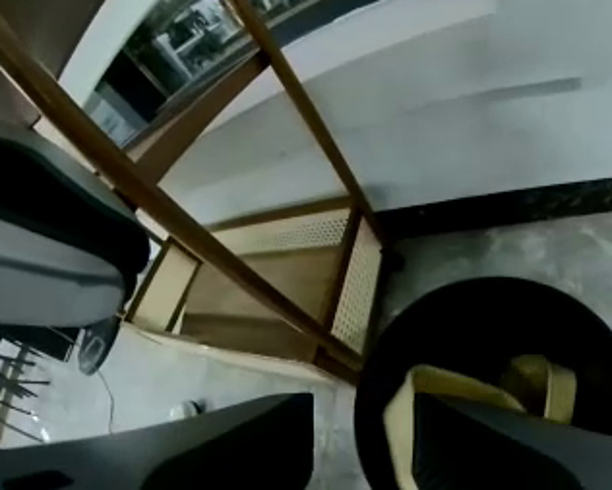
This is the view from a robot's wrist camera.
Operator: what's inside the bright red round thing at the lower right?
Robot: it's black, not red; a yellowish strip is inside
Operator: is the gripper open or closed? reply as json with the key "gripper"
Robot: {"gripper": "open"}
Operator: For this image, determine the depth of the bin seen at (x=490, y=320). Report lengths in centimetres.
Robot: 25.9 cm
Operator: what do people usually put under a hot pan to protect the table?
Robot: a trivet or heat mat
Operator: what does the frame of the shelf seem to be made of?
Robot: brown wood, by the look of it
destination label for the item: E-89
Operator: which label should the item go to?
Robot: E-89
